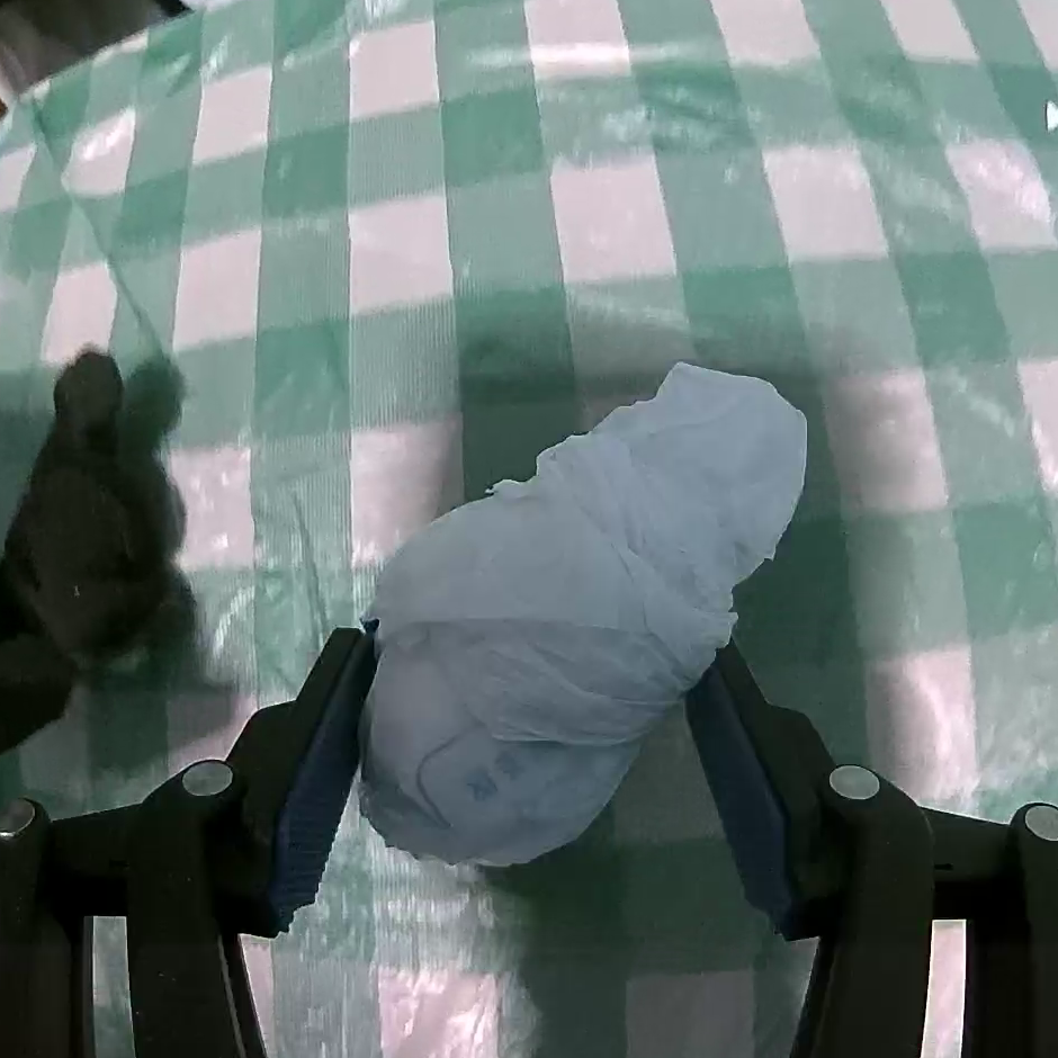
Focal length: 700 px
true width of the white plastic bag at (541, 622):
4.5 cm
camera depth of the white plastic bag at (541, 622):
9.1 cm
